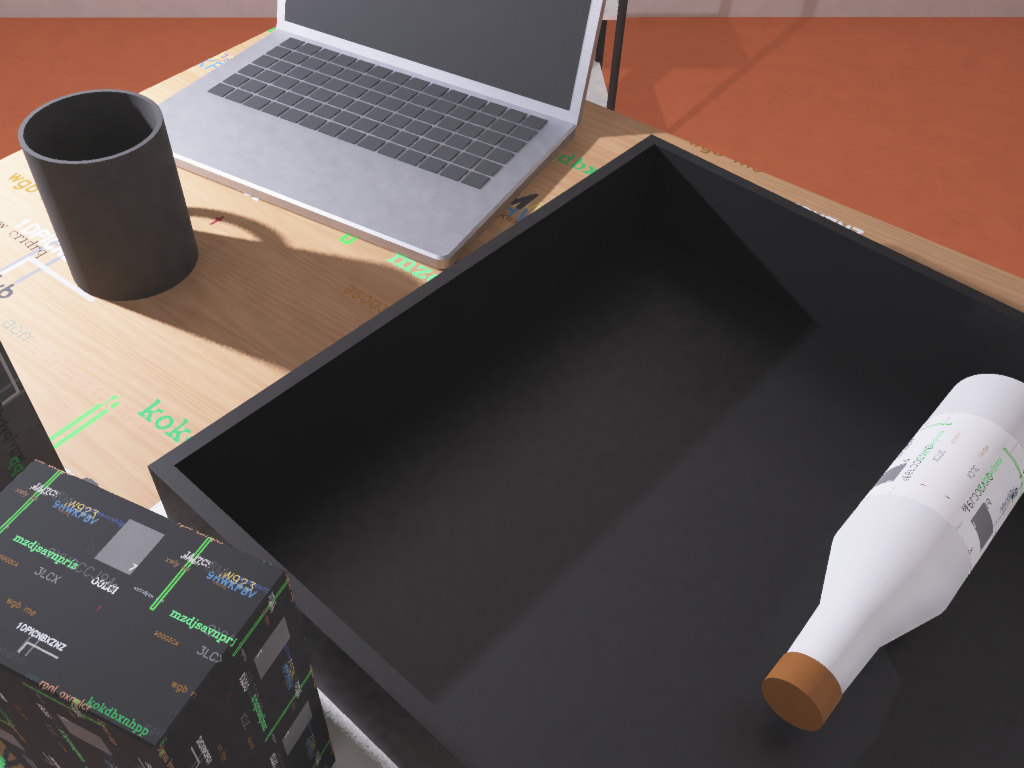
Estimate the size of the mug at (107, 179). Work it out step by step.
Physical size ≈ 13.7 cm
Edges: (78, 92), (147, 297)
Apparent size = √((147 - 78)² + (297 - 92)²) = 216 px
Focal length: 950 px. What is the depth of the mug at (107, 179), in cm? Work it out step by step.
Depth = focal length · physical size / apparent size = 950 · 13.7 / 216 = 60.3 cm
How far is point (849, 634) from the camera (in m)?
0.429
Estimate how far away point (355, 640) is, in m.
0.390
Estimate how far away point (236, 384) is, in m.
0.588
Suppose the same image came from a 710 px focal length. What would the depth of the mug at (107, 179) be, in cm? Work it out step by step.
Depth = focal length · physical size / apparent size = 710 · 13.7 / 216 = 45.0 cm
